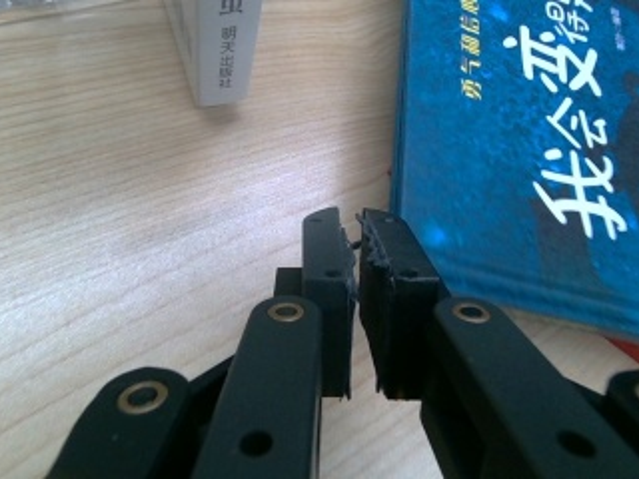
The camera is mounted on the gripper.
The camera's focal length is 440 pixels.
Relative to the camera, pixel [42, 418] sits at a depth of 9.9 centimetres.
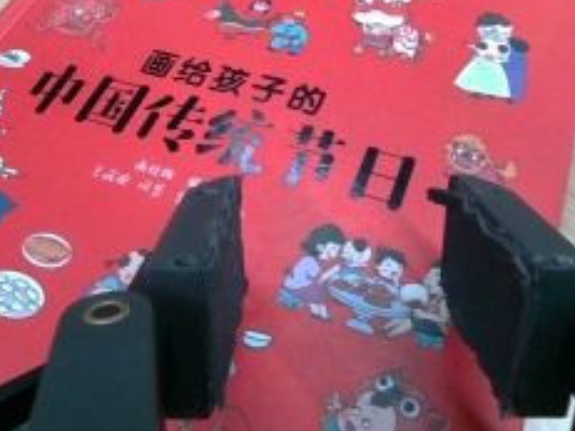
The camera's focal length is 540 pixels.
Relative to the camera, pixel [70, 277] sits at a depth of 12.5 centimetres.
